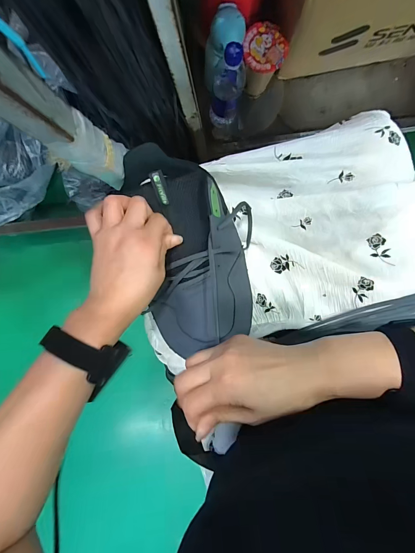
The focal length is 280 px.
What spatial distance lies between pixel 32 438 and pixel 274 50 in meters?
0.723

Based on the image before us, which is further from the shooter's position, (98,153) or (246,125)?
(246,125)

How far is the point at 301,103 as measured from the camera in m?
0.683

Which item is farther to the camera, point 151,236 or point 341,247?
point 341,247

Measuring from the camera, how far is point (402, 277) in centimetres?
35.0

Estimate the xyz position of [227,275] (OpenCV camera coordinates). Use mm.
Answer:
(26, -1, 368)

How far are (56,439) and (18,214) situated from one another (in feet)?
2.501

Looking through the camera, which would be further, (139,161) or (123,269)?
(139,161)

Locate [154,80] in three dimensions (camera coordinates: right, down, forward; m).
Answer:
(-0.075, -0.277, 0.392)

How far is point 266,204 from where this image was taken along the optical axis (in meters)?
0.412

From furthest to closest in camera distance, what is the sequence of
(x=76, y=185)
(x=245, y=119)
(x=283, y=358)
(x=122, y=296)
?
(x=76, y=185), (x=245, y=119), (x=122, y=296), (x=283, y=358)

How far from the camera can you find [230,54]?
46.5cm

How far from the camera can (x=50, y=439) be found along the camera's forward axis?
0.228 meters

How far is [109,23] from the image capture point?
0.297 metres

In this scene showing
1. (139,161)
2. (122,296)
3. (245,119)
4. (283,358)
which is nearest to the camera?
(283,358)

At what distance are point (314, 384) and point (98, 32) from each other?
1.353 feet

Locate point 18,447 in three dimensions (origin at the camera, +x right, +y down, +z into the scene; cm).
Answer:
(-14.6, 13.2, 21.4)

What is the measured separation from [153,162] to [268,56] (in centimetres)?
41.0

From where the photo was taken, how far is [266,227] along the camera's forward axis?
0.422 meters

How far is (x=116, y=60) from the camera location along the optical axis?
0.345m

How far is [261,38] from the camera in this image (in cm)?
54.9

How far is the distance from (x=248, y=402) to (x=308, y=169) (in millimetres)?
300

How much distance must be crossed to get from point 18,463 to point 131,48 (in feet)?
1.447
